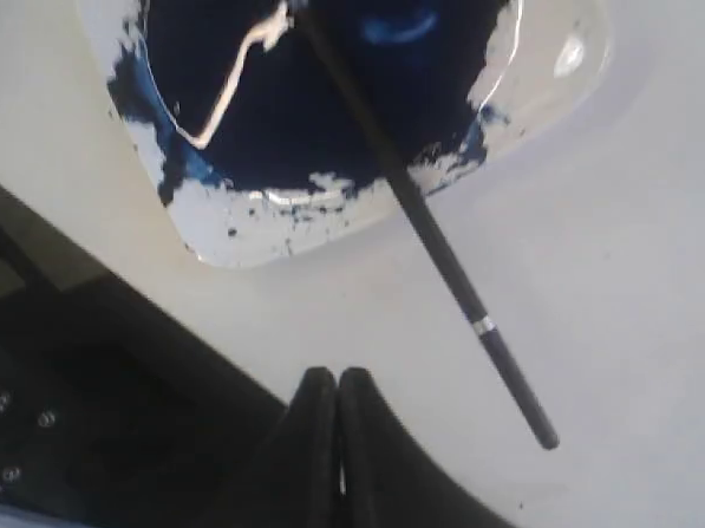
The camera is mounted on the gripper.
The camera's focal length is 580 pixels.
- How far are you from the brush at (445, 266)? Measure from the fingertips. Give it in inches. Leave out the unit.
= 7.0
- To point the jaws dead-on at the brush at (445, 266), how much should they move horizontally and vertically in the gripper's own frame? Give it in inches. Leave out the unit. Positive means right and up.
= 2.3, -1.2
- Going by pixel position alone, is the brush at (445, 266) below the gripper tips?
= no
